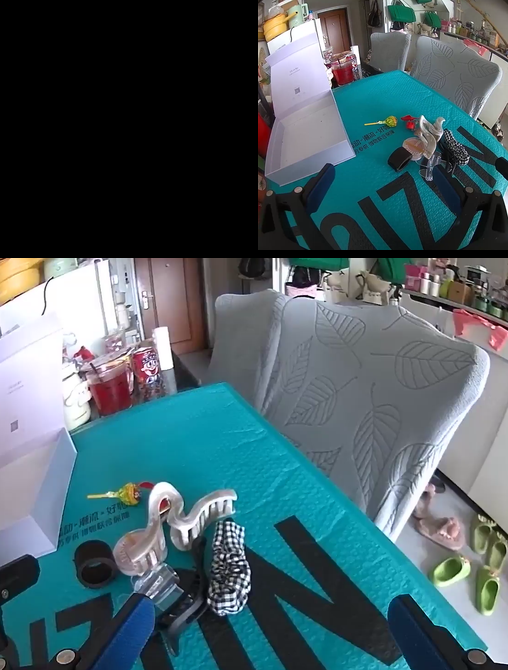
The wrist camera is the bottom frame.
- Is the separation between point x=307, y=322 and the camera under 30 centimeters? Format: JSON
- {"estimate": false}
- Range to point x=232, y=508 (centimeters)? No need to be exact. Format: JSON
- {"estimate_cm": 30}
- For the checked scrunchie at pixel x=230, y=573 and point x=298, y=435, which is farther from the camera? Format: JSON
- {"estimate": "point x=298, y=435"}
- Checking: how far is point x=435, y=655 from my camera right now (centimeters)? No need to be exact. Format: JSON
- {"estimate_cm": 5}
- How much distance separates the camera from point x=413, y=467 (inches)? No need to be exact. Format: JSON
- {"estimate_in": 14}
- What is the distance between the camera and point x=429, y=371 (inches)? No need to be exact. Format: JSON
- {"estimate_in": 13}
